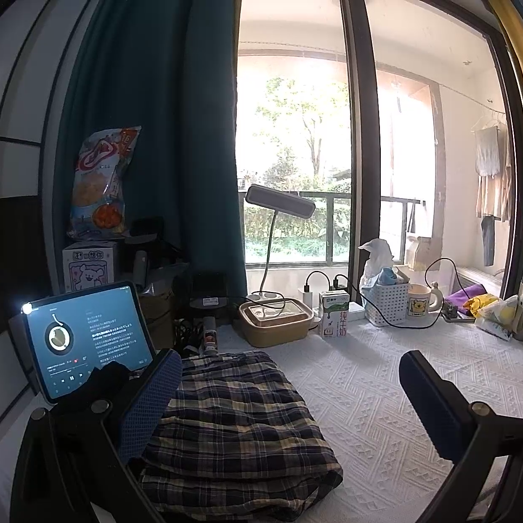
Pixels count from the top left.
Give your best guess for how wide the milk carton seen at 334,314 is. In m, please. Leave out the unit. 0.062
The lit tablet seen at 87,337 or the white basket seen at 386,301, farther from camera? white basket
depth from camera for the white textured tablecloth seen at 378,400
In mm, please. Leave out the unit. 379
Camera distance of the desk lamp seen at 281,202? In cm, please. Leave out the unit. 53.8
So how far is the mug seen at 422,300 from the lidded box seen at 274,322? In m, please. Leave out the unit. 0.404
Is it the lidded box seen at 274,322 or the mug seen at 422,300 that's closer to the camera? lidded box
